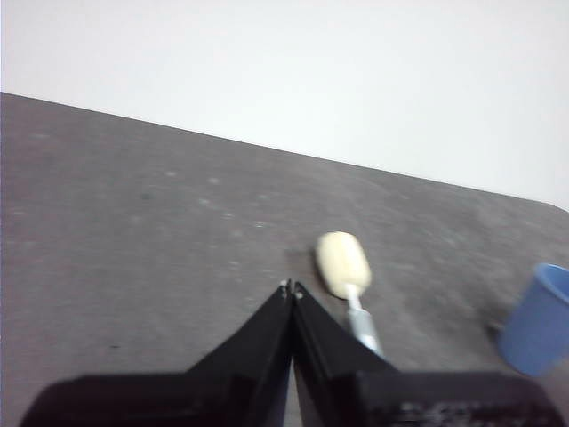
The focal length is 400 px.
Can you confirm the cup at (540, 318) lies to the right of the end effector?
Yes

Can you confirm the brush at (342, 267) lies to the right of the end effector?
Yes

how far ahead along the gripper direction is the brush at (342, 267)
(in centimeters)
28.4

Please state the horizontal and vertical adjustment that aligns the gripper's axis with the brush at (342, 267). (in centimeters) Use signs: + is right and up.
5.7, -14.0

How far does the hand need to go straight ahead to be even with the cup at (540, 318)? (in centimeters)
24.2

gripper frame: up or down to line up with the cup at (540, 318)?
down

